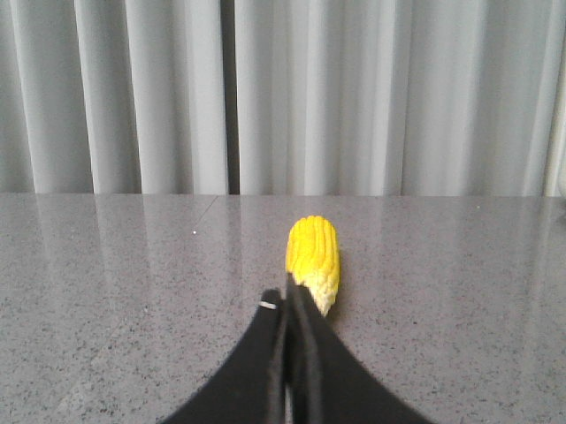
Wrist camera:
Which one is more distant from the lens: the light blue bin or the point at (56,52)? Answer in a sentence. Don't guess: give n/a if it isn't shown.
n/a

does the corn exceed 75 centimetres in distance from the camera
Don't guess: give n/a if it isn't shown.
no

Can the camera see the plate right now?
no

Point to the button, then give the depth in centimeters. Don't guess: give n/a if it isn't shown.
n/a

